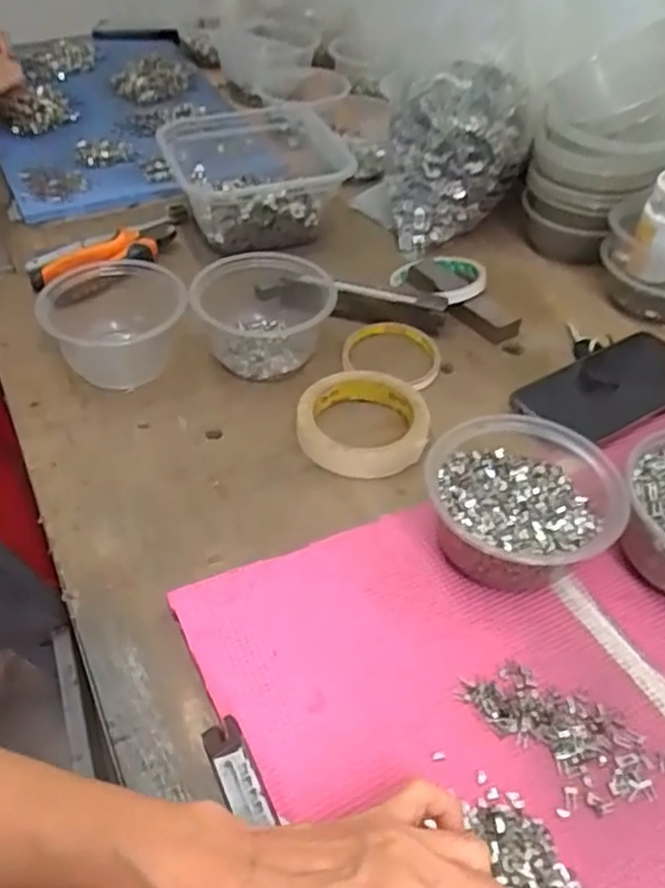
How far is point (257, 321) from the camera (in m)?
0.576
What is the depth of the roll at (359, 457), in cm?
54.8
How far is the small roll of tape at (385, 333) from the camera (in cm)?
61.7
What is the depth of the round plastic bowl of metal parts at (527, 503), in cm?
45.5
